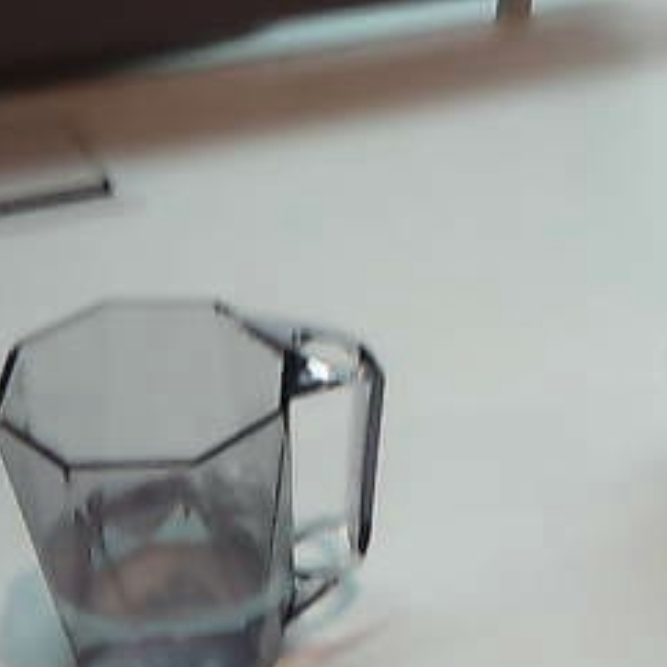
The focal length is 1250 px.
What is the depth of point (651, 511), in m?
0.46
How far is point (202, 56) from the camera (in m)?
0.80
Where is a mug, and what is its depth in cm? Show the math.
Location: (139, 412)
Endpoints: (150, 302), (277, 652)
Apparent span = √((277 - 150)² + (652 - 302)²) = 372 px
True span ≈ 11.2 cm
Depth = focal length × true span / apparent span = 1250 × 11.2 / 372 = 37.6 cm
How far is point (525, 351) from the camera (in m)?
0.54
